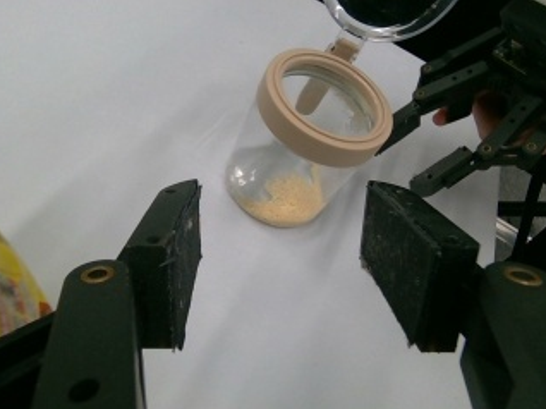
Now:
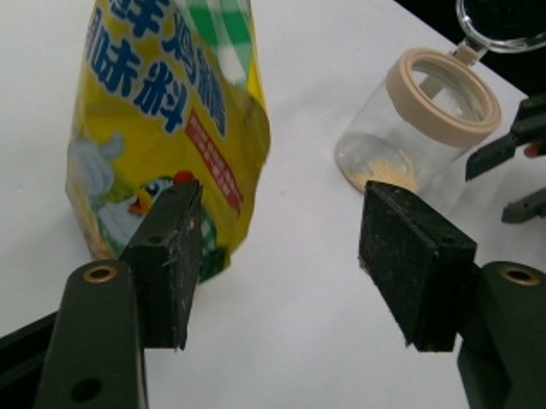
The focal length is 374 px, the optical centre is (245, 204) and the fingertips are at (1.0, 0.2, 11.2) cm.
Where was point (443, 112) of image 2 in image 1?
[326, 131]
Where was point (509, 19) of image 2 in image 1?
[383, 3]
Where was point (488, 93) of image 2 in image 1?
[376, 94]
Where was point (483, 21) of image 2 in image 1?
[357, 7]
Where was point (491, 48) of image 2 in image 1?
[371, 39]
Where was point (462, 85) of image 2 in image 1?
[348, 84]
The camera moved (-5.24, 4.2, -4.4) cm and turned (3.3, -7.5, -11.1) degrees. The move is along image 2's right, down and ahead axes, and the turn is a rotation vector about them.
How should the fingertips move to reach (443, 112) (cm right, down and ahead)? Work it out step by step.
In image 1: (326, 131)
Lens distortion: small
Corrected for the turn = (326, 131) rotated by (-3.3, 7.5, 11.1) degrees = (389, 173)
Disparity in y = 173 − 112 = 61 px
Pixels from centre = 173 − 204 = -31 px
Depth = (focal length × move down − pixels from centre × move ahead) / disparity = (374 × 4.2 − (-31) × (-4.4)) / 61 = (1570.8 − 136.4) / 61 = 1434.4 / 61 = 23.5 cm
Right of the camera = (x − centre x) × depth / focal length = (443 − 245) × 23.5 / 374 = 12.4 cm
Down from the camera = (y − centre y) × depth / focal length = (112 − 204) × 23.5 / 374 = -5.8 cm
From the fingertips = (right, down, depth) − fingertips = (12.4, -5.8, 23.5) − (1.0, 0.2, 11.2) = (11.4, -6.0, 12.3) cm
Between the fingers? no
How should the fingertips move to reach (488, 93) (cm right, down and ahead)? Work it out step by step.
In image 1: (376, 94)
Lens distortion: small
Corrected for the turn = (376, 94) rotated by (-3.3, 7.5, 11.1) degrees = (449, 144)
Disparity in y = 144 − 93 = 51 px
Pixels from centre = 144 − 204 = -60 px
Depth = (focal length × move down − pixels from centre × move ahead) / disparity = (374 × 4.2 − (-60) × (-4.4)) / 51 = (1570.8 − 264) / 51 = 1306.8 / 51 = 25.6 cm
Right of the camera ≈ 16.8 cm
Down from the camera ≈ -7.7 cm
From the fingertips = (right, down, depth) − fingertips = (16.8, -7.7, 25.6) − (1.0, 0.2, 11.2) = (15.8, -7.9, 14.4) cm
Between the fingers? no
